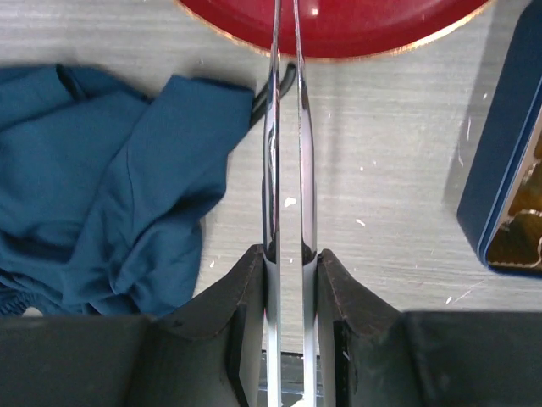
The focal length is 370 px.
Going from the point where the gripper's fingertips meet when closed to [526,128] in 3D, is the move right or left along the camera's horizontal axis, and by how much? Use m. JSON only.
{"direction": "right", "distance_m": 0.146}

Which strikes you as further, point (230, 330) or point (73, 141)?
point (73, 141)

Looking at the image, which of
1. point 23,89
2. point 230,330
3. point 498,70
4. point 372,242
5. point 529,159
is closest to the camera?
point 230,330

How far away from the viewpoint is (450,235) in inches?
12.26

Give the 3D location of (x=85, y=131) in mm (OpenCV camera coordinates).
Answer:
(-135, -53, 278)

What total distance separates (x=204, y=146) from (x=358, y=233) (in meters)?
0.153

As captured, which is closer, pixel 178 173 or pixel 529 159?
pixel 529 159

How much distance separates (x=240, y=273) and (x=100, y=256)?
0.816 feet

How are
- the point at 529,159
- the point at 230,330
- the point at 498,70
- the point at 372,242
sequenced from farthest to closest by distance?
the point at 372,242, the point at 498,70, the point at 529,159, the point at 230,330

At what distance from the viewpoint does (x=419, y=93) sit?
0.858 feet

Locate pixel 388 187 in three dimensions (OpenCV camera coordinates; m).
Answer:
(0.098, -0.013, 0.300)

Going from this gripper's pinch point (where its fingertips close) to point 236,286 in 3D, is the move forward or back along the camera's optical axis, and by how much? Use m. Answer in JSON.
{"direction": "back", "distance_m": 0.051}

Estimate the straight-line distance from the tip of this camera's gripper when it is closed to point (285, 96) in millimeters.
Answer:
163

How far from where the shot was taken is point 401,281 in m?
0.343

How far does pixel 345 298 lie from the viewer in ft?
0.285

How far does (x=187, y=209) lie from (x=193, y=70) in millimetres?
109

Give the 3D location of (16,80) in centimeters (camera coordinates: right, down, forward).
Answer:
(-18.2, -8.8, 27.5)

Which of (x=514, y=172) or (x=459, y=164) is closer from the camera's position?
(x=514, y=172)

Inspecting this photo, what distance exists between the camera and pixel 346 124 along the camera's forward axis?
28.1 centimetres

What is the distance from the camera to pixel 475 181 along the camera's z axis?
10.66 inches

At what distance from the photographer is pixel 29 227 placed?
0.311 meters

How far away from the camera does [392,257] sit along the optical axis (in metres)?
0.331

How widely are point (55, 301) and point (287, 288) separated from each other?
0.225 m

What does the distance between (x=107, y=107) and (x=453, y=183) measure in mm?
273

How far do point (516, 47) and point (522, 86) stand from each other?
0.105ft

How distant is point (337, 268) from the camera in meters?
0.113

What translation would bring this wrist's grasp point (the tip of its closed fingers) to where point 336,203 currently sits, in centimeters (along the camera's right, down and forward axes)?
(4.9, -1.9, 16.5)
